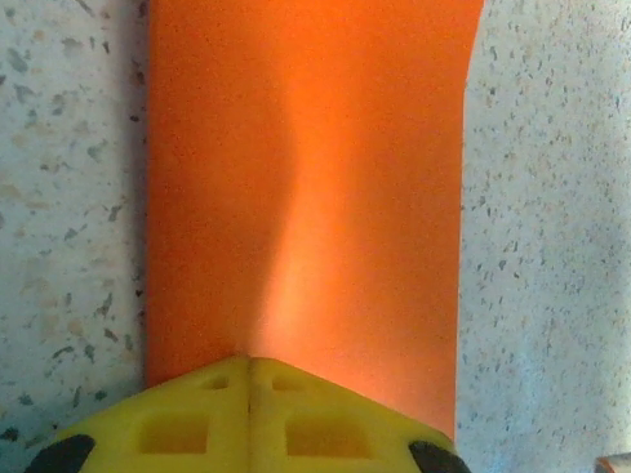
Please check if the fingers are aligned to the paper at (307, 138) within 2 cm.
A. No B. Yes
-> A. No
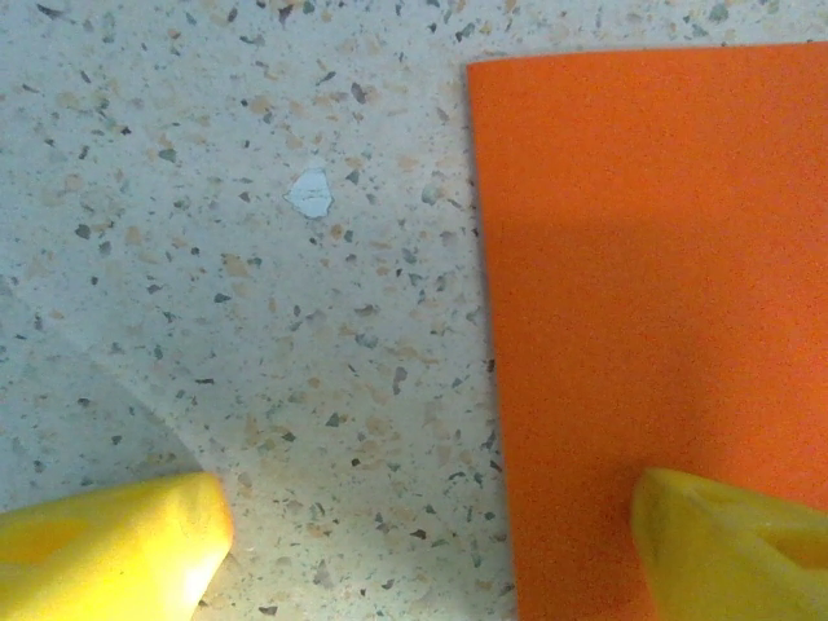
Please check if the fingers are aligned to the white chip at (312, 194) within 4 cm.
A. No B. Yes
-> A. No
